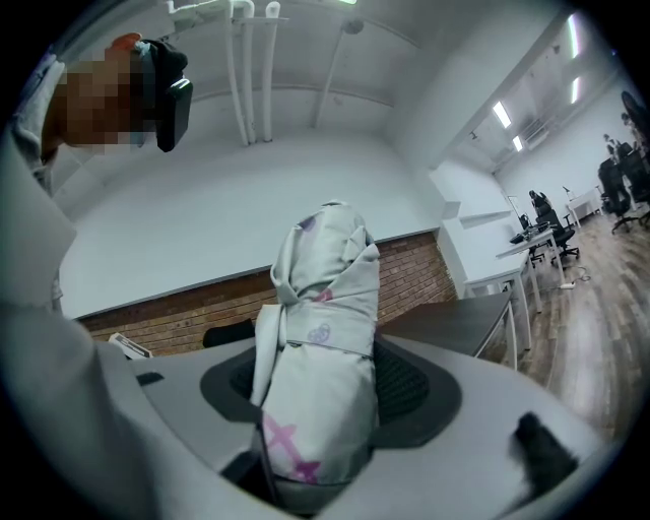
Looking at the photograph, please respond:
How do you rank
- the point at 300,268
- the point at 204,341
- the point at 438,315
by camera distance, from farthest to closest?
the point at 438,315 → the point at 204,341 → the point at 300,268

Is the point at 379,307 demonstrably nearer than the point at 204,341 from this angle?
No

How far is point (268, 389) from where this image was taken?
0.225ft

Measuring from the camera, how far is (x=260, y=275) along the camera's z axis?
106.7 cm

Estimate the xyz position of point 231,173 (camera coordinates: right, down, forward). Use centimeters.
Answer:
(-86.2, -77.6, 112.8)

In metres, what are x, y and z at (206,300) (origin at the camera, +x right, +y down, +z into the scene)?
(-0.871, 0.290, 0.917)

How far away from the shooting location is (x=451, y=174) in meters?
2.182

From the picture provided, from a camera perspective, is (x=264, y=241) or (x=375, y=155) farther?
(x=375, y=155)

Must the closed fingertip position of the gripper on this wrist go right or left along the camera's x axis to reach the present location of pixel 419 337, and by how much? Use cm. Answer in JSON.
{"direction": "right", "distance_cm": 48.6}

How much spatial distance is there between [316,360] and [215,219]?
4.177 feet

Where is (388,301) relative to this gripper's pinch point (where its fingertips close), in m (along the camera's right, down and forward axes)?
(0.526, 0.299, 1.123)

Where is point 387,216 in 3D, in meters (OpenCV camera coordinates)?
(0.563, -0.406, 1.356)

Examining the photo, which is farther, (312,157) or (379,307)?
(312,157)

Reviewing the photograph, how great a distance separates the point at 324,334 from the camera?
0.083 metres

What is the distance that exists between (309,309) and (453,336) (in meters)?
0.776

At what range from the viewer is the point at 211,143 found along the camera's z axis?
119.3 centimetres

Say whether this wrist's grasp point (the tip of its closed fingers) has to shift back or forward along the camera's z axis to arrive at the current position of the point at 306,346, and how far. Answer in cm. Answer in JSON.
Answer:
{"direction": "back", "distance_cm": 2.7}

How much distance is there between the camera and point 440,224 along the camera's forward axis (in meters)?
1.519

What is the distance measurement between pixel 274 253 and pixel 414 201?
5.220ft

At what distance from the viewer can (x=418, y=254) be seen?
148.3cm

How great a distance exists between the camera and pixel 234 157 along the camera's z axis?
3.901ft

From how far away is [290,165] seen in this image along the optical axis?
4.262 feet

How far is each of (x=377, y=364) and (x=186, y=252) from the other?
50.70 inches

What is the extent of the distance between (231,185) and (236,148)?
54.9 cm

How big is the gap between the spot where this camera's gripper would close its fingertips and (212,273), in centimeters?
106.2

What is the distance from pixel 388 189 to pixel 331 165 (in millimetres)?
655

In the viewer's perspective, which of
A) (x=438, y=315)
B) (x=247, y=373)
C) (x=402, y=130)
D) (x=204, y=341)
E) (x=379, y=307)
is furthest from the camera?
(x=402, y=130)
